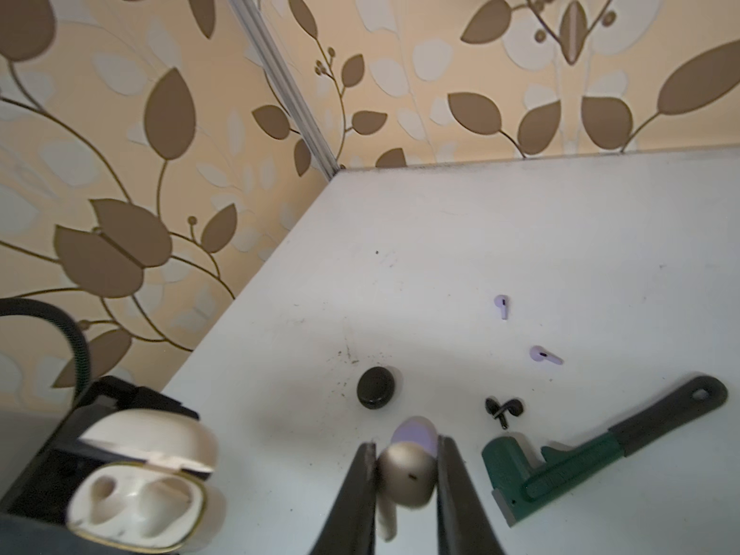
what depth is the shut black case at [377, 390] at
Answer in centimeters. 38.9
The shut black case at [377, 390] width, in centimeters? 4.7
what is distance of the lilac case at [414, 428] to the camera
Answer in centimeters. 34.4
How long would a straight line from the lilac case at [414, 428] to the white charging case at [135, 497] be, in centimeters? 26.3
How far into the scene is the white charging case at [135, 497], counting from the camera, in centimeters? 11.8
